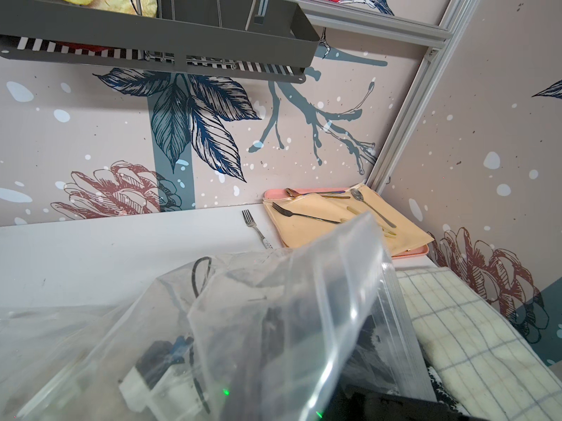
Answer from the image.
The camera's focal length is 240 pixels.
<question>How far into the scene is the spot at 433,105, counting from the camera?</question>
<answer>63.9 cm</answer>
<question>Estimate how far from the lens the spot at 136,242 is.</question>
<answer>46.7 cm</answer>
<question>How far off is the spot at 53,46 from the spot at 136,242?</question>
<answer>33.0 cm</answer>
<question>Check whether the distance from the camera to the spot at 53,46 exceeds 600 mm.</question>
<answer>no</answer>
